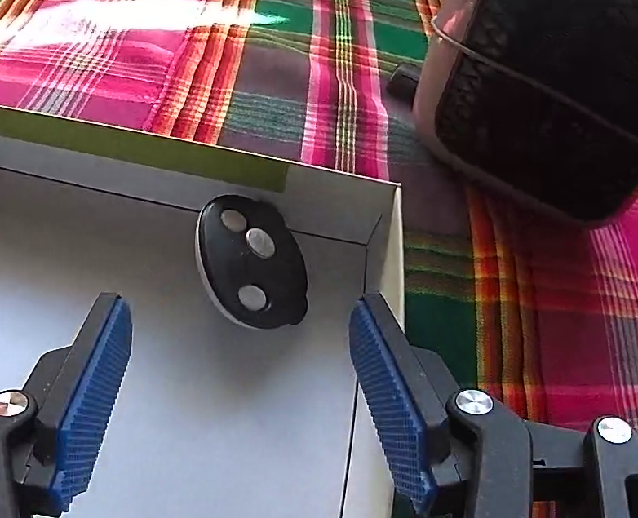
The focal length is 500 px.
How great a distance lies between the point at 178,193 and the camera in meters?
0.174

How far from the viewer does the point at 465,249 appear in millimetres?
203

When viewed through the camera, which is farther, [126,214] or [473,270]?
[473,270]

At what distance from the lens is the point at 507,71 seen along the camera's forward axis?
17.1cm

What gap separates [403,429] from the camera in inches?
3.38

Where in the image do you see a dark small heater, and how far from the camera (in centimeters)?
(574, 73), 16.0 centimeters

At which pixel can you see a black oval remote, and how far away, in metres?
(252, 261), 0.152 metres

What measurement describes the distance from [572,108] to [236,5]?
0.206 meters

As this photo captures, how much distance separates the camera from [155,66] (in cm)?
22.6

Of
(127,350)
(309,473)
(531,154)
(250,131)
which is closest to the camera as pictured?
(127,350)

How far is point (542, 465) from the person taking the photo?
7.6 cm

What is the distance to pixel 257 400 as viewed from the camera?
5.93 inches

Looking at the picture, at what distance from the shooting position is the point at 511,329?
0.186 metres

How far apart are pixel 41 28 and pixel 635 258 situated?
346mm

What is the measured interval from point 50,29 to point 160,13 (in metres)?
0.065

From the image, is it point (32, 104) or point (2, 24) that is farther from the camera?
point (2, 24)

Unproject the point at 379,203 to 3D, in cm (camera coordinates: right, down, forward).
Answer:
(2.1, -1.8, 17.0)

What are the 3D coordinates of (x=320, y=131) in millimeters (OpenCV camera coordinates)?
(1, -58, 224)

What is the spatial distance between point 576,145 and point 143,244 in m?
0.170
